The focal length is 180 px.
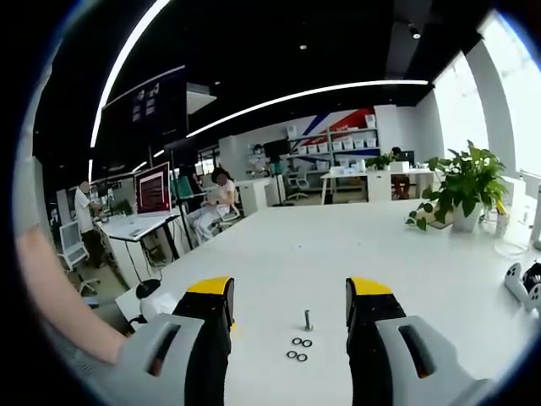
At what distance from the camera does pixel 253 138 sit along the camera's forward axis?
20.202 feet

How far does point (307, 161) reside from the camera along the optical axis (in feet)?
19.65

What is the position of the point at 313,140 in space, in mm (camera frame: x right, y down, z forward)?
(975, -2032, 5818)

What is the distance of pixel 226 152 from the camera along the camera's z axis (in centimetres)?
600.4

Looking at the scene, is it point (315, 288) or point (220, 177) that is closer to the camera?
point (315, 288)

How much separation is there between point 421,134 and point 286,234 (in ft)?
19.51

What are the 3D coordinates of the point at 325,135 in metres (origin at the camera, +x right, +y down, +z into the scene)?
(1.368, -2.188, 5.675)

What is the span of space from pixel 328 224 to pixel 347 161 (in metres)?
5.29

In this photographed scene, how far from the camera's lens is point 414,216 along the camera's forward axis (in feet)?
1.91

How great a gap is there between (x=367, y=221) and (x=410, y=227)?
0.22 meters

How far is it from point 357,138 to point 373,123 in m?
0.79

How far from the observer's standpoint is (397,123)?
15.085 ft

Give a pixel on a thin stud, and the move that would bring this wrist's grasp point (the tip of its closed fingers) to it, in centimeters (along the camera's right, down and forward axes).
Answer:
[308, 322], offset (3.2, 17.1, 14.5)

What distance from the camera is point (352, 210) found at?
100.9 cm

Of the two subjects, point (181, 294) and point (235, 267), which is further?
point (235, 267)

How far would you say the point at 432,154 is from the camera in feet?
11.95

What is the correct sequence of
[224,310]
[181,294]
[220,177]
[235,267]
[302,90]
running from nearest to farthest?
[224,310]
[181,294]
[235,267]
[220,177]
[302,90]

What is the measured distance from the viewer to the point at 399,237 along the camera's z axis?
0.56m
